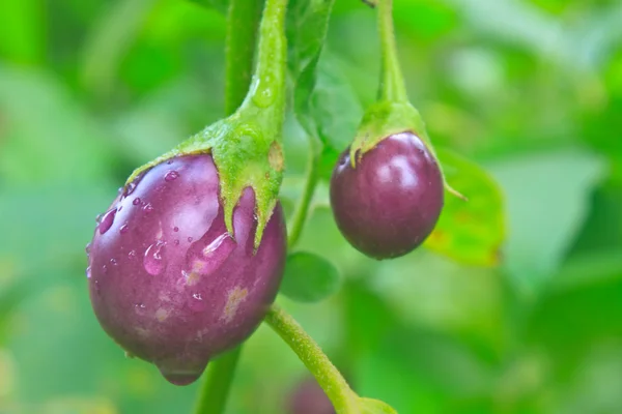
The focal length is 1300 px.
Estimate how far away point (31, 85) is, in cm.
67.7
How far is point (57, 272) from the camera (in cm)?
55.1
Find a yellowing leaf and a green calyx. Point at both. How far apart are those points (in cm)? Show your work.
Yellowing leaf: pixel (469, 215), depth: about 40.2 cm
Green calyx: pixel (386, 126), depth: about 30.2 cm
Gap in the image plane: about 3.8 cm
Depth gap = 40.2 - 30.2 = 10.0 cm
Straight-line distance = sqrt(gap in the image plane^2 + depth gap^2) = sqrt(3.8^2 + 10.0^2) = 10.7 cm
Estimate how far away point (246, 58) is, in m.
0.317
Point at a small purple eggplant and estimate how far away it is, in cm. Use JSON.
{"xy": [388, 196], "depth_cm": 29.1}
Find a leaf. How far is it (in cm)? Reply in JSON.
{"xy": [544, 208], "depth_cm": 51.8}
